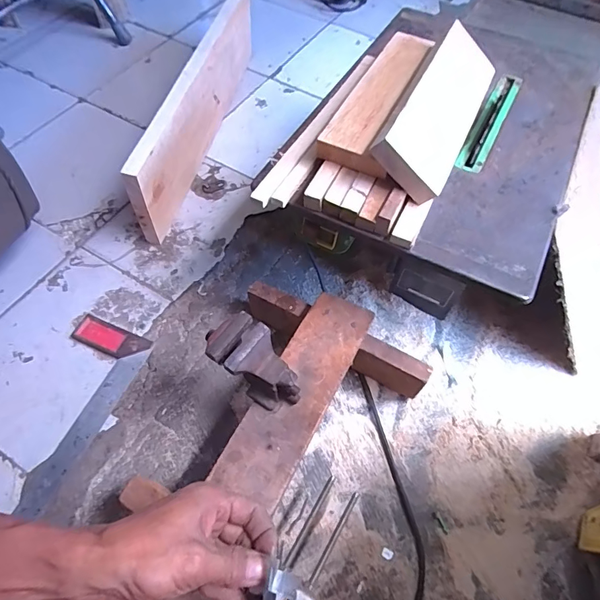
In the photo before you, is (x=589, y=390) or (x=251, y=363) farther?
(x=589, y=390)

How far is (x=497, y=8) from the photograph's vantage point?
3.962 ft

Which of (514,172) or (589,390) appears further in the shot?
(589,390)

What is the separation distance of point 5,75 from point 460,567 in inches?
49.99

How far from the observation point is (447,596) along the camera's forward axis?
1.589ft

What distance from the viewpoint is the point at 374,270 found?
2.332 ft

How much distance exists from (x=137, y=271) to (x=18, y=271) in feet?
0.631

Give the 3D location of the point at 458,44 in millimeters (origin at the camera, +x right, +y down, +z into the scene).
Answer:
(200, -321, 522)

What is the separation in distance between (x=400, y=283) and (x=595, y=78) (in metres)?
0.406

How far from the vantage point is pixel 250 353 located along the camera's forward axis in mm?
435

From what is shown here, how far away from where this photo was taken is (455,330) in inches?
26.18

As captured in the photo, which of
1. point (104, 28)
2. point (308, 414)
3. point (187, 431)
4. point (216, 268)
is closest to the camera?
point (308, 414)

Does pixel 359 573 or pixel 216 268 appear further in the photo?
pixel 216 268

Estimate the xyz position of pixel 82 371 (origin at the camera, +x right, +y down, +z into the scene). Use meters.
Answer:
(-0.316, 0.104, 0.604)

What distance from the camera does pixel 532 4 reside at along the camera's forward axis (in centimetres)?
121.7

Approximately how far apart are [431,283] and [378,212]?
0.707 feet

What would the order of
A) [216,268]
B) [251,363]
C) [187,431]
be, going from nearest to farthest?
[251,363], [187,431], [216,268]

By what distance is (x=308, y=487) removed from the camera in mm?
545

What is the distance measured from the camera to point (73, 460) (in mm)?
543

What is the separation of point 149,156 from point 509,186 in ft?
1.624

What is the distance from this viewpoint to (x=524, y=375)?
2.061 ft

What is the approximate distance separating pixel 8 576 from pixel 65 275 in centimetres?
50.5

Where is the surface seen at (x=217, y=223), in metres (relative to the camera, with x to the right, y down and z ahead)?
(-0.149, -0.139, 0.750)
